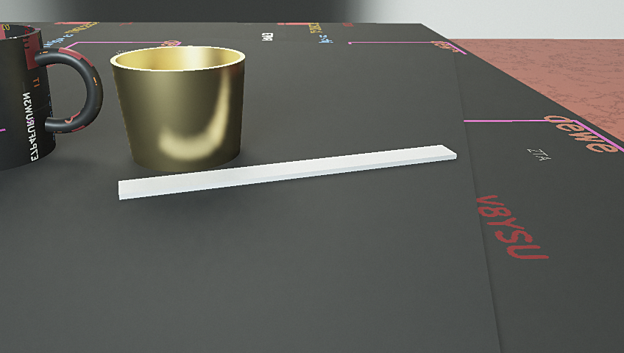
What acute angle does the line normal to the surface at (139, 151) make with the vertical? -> 84°
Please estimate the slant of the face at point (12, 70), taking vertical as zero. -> 1°
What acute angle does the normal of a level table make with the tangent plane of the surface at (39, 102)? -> 2°
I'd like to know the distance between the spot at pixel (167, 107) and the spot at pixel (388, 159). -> 13.8 cm
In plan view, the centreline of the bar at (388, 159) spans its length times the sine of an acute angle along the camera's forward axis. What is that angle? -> 19°
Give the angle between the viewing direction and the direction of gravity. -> 67°
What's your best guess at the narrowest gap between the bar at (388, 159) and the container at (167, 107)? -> 1.0 cm
